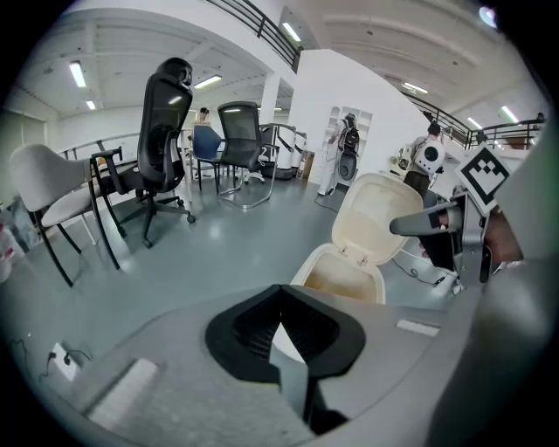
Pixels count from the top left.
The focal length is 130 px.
the bin at pixel [345, 275] depth (from camera) (m) = 0.384
